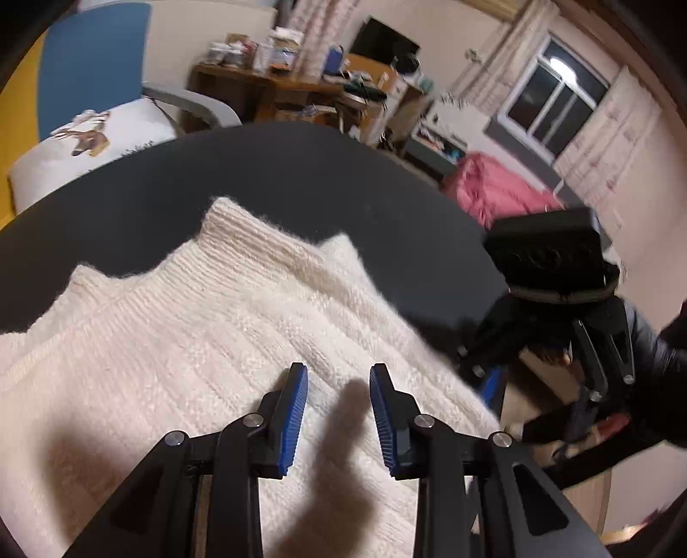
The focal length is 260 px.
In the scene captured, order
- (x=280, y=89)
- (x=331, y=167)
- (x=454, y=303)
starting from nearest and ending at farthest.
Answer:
(x=454, y=303) < (x=331, y=167) < (x=280, y=89)

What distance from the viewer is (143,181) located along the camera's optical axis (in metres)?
0.220

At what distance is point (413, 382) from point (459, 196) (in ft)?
2.789

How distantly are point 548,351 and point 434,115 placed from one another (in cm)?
268.3

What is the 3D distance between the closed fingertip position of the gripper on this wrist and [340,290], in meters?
0.056

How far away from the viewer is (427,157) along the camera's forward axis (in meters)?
2.091

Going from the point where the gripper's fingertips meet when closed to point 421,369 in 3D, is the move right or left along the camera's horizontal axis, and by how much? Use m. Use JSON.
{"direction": "right", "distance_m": 0.054}

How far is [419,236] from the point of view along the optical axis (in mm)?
329

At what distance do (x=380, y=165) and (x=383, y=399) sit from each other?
0.461m

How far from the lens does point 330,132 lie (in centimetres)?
49.0

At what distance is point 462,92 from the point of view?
5.774ft

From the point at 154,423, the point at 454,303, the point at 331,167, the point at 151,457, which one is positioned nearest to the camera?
the point at 151,457

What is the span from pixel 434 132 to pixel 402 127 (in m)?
0.322

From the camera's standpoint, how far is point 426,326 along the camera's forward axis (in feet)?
0.760

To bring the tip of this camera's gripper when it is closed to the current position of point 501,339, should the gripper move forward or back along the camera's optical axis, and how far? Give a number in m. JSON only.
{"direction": "forward", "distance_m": 0.028}

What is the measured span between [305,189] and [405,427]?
0.963 ft

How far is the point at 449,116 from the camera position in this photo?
75.15 inches

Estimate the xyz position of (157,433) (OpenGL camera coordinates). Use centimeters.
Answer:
(-8.6, -6.4, -9.2)

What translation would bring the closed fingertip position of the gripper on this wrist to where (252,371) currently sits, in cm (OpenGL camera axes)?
(-4.3, -0.2, 0.4)

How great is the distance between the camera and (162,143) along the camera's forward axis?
0.908 feet

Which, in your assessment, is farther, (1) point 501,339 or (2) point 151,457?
(1) point 501,339

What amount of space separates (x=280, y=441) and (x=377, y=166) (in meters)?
0.471

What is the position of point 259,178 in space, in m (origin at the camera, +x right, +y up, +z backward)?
(-0.095, 0.148, -0.287)

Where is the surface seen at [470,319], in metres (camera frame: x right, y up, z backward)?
(0.145, -0.021, -0.261)

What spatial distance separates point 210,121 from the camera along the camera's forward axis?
435 millimetres

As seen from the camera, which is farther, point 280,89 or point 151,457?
point 280,89

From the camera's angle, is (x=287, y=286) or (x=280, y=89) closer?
(x=287, y=286)
